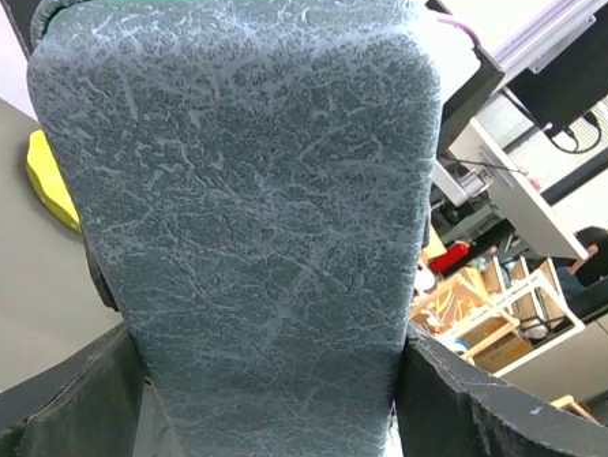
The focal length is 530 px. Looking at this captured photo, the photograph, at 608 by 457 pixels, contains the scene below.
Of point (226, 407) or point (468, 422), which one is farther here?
point (226, 407)

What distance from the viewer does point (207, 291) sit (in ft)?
0.380

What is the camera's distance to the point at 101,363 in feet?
0.351

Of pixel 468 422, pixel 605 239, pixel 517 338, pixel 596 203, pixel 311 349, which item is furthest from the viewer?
pixel 596 203

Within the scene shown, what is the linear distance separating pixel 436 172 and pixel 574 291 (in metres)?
2.964

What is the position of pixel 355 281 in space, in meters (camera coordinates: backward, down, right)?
(-0.110, 0.011, 0.010)

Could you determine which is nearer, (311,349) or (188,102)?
(188,102)

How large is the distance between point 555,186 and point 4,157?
4.642 metres

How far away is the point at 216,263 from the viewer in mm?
111

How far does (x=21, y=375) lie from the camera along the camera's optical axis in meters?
0.459

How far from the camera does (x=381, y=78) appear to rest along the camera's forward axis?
3.22 inches

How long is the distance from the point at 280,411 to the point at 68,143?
0.087 meters

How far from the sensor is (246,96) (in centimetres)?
8.4

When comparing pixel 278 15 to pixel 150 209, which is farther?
pixel 150 209

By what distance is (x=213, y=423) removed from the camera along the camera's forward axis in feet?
0.485

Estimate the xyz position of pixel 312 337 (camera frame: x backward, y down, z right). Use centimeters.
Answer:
(-12.3, 2.5, 0.2)

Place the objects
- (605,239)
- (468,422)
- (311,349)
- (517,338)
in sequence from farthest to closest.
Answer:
(605,239) > (517,338) > (311,349) > (468,422)

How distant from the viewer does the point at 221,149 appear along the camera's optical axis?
0.090 metres

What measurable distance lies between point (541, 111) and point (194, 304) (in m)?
0.974

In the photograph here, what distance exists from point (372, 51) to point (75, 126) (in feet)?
0.170

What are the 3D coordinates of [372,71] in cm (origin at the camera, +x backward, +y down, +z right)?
(-8.1, -2.3, 1.0)

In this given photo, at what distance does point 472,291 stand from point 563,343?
29.91 inches

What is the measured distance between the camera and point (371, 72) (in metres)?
0.081
